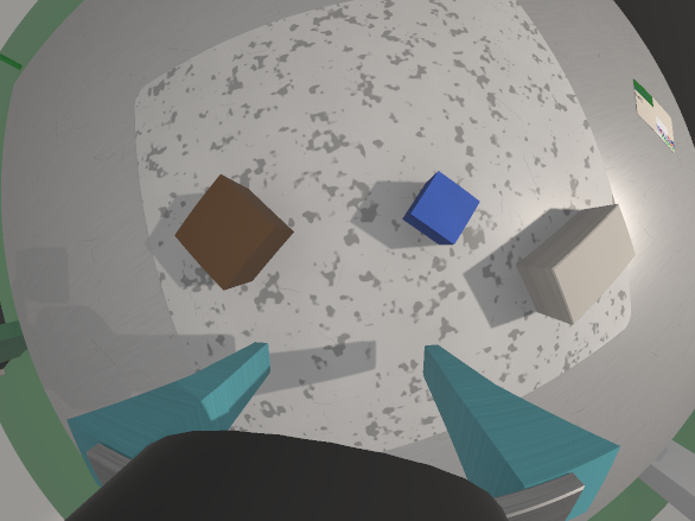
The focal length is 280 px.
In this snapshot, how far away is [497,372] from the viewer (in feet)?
0.543

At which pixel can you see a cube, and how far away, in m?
(231,233), 0.126 m

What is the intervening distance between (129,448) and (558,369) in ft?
0.809

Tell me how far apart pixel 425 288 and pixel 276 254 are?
91 mm

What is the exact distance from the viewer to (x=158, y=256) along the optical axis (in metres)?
0.170

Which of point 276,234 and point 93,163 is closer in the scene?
point 276,234

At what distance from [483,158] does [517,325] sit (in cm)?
11.3

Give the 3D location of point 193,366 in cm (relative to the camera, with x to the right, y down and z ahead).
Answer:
(-10.9, 7.5, 17.2)

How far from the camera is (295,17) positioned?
158mm

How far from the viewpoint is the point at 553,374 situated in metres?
0.164

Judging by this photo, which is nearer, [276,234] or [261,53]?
[276,234]

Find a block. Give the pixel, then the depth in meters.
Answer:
(441,210), 0.135 meters

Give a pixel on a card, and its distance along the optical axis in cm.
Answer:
(649,116), 14.8 cm

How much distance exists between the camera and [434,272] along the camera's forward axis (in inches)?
6.45

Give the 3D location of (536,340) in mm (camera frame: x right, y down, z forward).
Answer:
(132, 57, 164)

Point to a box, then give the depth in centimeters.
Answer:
(578, 262), 12.1 centimeters

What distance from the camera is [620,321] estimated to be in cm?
16.0

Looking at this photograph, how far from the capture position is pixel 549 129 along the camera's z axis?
156mm

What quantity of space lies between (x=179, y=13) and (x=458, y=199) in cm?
29.6

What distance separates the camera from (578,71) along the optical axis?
0.499ft
